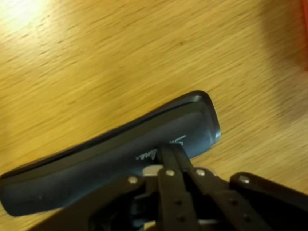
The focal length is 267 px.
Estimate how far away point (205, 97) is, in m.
0.20
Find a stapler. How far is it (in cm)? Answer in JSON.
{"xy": [103, 160], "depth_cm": 16.8}
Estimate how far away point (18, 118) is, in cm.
20.3
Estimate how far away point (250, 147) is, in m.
0.22
